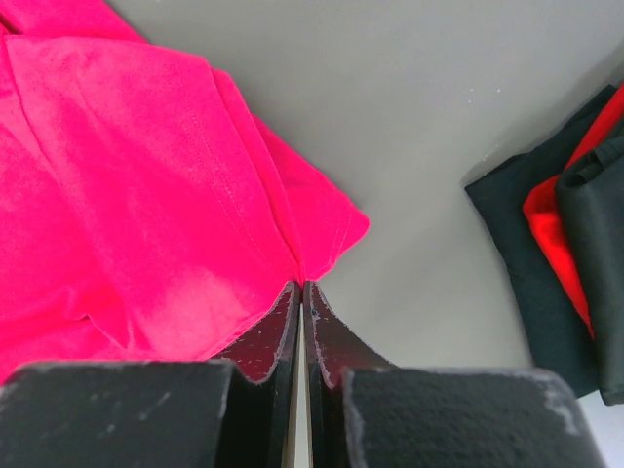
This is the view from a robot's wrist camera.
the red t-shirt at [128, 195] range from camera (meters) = 0.222
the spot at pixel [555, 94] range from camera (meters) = 0.326
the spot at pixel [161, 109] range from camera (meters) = 0.217
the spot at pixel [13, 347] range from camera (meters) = 0.248
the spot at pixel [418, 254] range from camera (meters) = 0.327
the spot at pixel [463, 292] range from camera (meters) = 0.350
